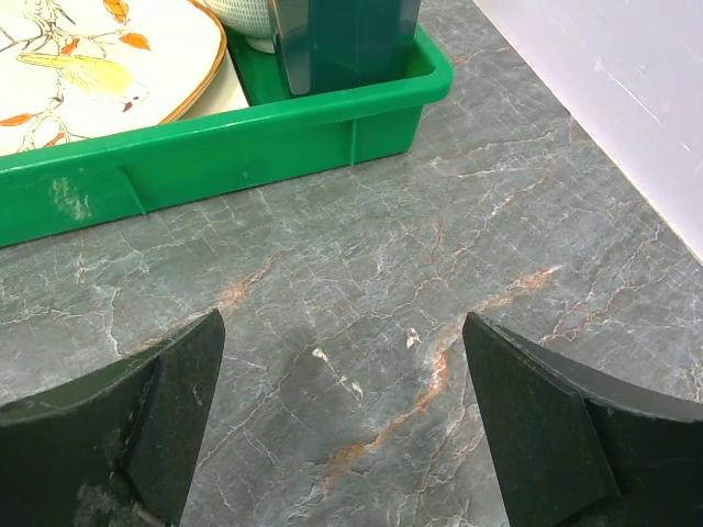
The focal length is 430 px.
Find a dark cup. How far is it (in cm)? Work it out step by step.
Location: (335, 44)
Edges: (276, 48), (411, 48)
Size in pixels = 411 - 276 = 135 px
Real size ≈ 7.5 cm
Depth = focal length · real size / size in pixels = 430 · 7.5 / 135 = 23.9 cm
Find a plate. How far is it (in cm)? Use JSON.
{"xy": [93, 68], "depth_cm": 28.5}
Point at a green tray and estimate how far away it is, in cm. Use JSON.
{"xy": [67, 187], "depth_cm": 21.0}
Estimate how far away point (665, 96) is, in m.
0.28
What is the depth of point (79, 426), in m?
0.07
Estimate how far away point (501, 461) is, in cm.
11.7
